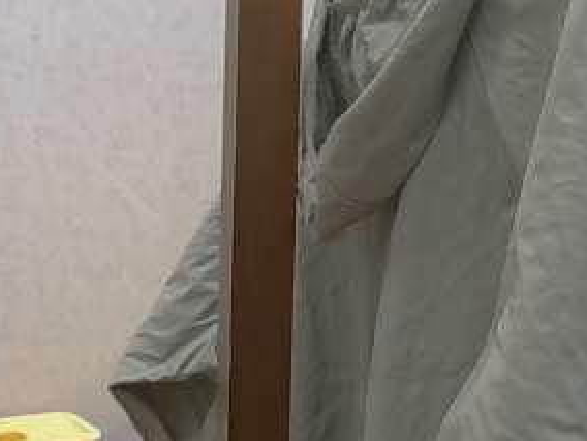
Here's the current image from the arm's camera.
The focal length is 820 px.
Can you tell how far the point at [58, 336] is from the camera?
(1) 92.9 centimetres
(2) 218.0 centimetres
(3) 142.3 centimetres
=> 3
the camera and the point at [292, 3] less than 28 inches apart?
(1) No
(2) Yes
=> 2
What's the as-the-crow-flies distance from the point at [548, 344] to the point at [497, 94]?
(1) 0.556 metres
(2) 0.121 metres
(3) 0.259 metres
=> 2
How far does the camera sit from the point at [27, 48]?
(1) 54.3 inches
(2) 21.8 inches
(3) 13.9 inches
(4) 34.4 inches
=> 1
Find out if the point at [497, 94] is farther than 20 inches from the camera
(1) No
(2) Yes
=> 1
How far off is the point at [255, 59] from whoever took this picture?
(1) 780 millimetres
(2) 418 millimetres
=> 2
